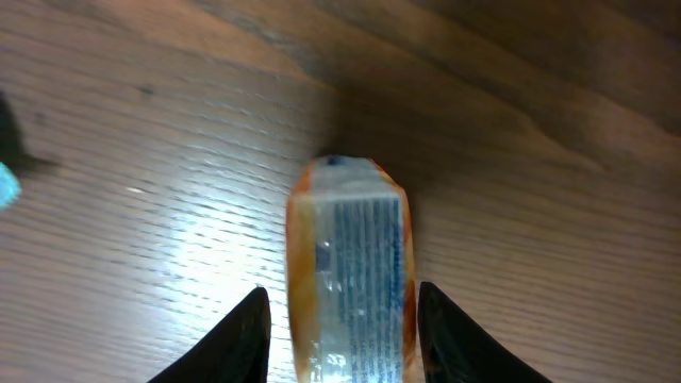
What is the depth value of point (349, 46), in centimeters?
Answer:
It's roughly 11.4 cm from the lens.
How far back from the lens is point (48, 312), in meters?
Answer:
That's 0.134 m.
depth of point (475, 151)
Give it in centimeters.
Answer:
It's roughly 12.3 cm from the lens.
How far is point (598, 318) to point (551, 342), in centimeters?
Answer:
It's about 2.1 cm.
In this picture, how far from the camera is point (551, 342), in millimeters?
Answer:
It's about 144 mm away.
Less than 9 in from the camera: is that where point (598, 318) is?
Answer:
yes
